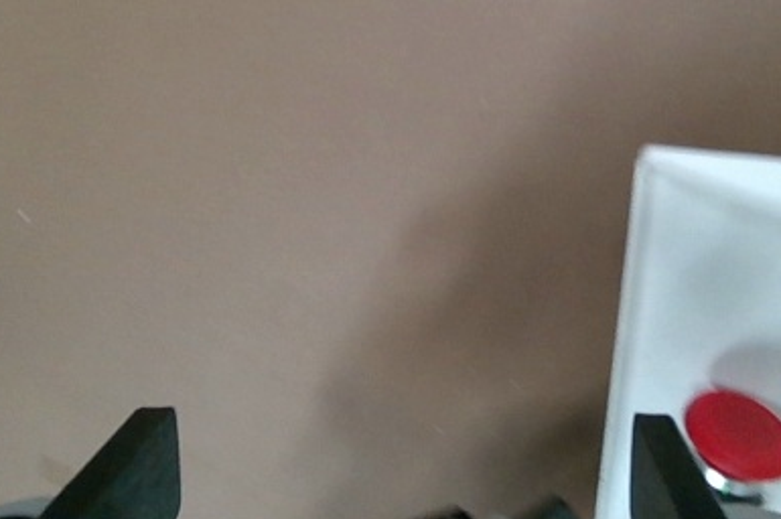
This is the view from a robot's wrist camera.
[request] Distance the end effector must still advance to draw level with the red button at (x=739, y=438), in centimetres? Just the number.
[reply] 9.2
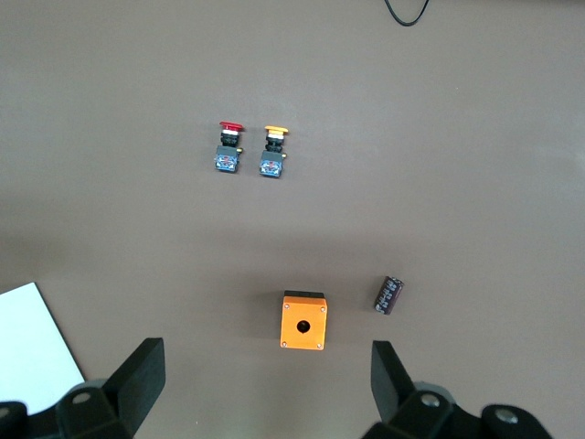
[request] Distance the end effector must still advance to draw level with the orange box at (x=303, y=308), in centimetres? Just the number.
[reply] 39.9
